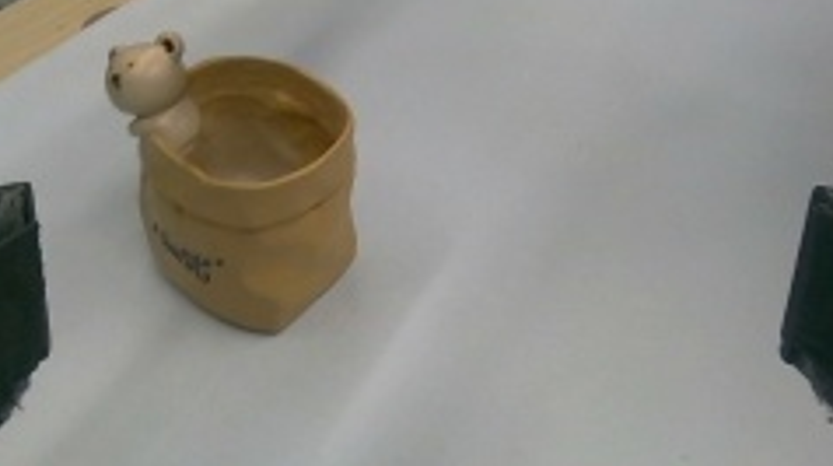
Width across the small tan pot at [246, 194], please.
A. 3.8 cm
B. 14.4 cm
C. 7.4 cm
C.
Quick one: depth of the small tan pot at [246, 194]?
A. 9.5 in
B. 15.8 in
A.
